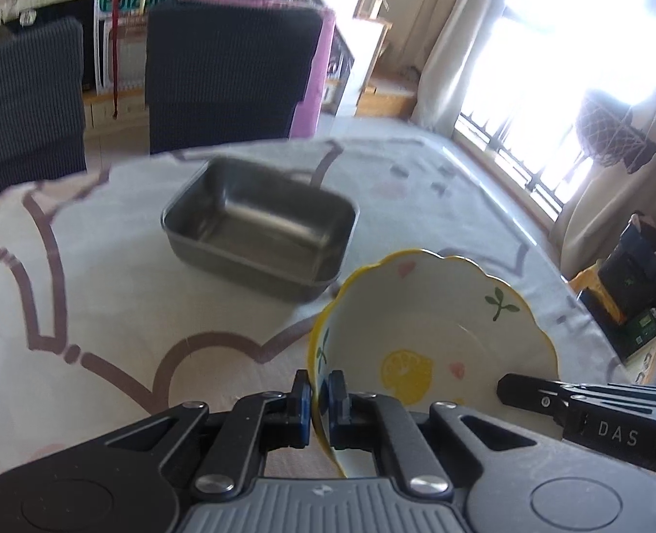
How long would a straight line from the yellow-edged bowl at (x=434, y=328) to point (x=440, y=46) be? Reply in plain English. The vector from the yellow-edged bowl at (x=434, y=328) to point (x=440, y=46) has a length of 259.9 cm.
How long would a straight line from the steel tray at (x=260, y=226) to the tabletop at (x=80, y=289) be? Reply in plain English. The vector from the steel tray at (x=260, y=226) to the tabletop at (x=80, y=289) has a length of 16.3 cm.
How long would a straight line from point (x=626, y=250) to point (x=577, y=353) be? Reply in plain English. The vector from point (x=626, y=250) to point (x=577, y=353) has a length of 141.4 cm.
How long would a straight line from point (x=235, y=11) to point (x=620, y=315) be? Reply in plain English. The vector from point (x=235, y=11) to point (x=620, y=315) has a length of 182.9 cm.
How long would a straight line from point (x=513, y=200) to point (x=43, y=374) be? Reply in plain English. The vector from point (x=513, y=200) to point (x=43, y=374) has a length of 246.8 cm.
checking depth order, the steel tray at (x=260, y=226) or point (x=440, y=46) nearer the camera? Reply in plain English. Looking at the steel tray at (x=260, y=226) and point (x=440, y=46), what sits nearer the lens is the steel tray at (x=260, y=226).
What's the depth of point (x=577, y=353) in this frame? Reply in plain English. Point (x=577, y=353) lies at roughly 32.2 cm from the camera.
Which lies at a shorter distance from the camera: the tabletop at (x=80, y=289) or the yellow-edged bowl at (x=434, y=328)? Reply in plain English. Between the tabletop at (x=80, y=289) and the yellow-edged bowl at (x=434, y=328), the one that comes first in depth is the yellow-edged bowl.
